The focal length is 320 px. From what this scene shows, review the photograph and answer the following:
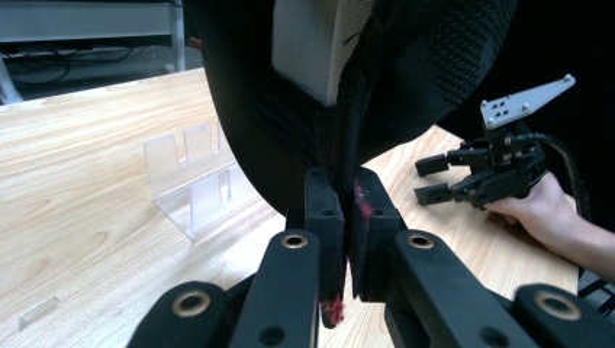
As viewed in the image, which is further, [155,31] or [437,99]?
[155,31]

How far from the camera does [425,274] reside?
6.1cm

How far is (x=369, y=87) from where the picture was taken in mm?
84

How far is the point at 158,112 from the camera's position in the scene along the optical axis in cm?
41.6

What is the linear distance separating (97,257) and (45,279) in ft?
0.111

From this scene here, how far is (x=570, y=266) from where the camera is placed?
14.34 inches

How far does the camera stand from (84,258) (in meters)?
0.247

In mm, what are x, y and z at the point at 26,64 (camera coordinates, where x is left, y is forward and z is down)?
(1428, 1591, -559)

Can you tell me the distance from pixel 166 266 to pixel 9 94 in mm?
1570

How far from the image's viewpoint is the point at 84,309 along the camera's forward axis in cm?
22.0

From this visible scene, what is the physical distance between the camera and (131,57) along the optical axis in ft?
6.206

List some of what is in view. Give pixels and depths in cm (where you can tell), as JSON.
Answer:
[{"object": "cap", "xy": [405, 80], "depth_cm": 8.2}, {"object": "clear plastic stand", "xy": [199, 186]}, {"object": "small clear strip", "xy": [38, 309]}]

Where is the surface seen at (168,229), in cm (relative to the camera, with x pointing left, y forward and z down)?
(12.5, 28.4, 5.0)

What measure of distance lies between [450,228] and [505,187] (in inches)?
2.93

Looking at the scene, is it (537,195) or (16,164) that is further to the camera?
(537,195)

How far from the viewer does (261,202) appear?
33.5 centimetres

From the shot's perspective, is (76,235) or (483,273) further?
(483,273)

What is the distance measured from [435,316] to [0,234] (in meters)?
0.329
